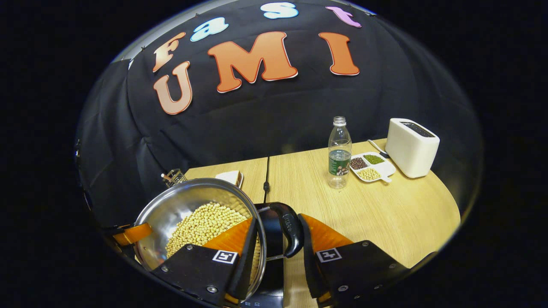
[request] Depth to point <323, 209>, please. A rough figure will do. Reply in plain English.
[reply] The distance between the lens and point <323, 209> is 31 cm.
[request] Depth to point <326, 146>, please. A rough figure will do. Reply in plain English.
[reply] The distance between the lens and point <326, 146> is 63 cm.
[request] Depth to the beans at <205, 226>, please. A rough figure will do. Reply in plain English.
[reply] The distance between the lens and the beans at <205, 226> is 18 cm.
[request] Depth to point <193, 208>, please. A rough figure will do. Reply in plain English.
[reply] The distance between the lens and point <193, 208> is 22 cm.
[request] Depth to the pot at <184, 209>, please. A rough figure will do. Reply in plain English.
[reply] The distance between the lens and the pot at <184, 209> is 21 cm.
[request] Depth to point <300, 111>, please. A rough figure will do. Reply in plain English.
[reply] The distance between the lens and point <300, 111> is 55 cm.
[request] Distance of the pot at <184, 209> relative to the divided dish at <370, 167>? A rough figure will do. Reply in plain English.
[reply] Taking depth into account, the divided dish at <370, 167> and the pot at <184, 209> are 52 cm apart.
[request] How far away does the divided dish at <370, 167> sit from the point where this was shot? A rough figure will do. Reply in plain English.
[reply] Relative to the camera, the divided dish at <370, 167> sits at a depth of 36 cm.
